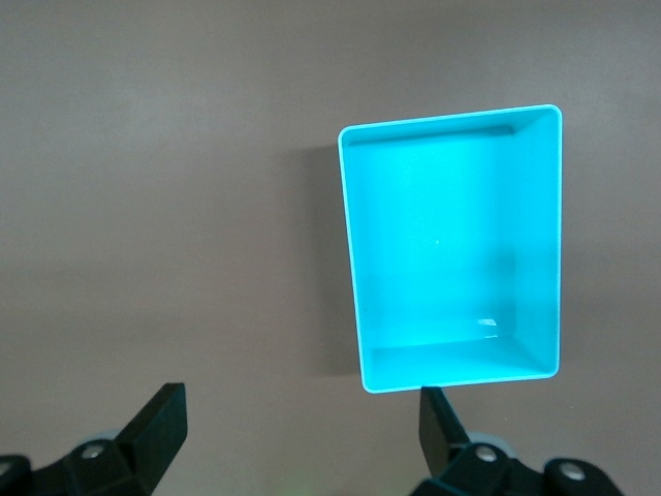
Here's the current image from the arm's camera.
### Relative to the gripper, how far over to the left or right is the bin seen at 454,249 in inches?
right: 7.3

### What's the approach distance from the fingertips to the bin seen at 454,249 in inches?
15.5

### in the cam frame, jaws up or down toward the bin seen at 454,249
up

